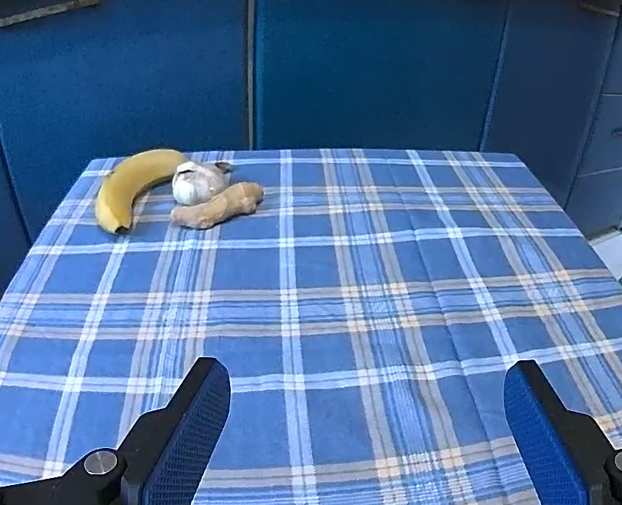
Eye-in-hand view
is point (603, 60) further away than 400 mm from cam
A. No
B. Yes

B

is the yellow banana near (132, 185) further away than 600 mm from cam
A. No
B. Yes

A

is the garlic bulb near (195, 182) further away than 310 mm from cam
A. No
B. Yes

B

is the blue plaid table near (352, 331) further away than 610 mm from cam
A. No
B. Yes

A

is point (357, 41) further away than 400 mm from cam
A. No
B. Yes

B

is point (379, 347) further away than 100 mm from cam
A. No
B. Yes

B

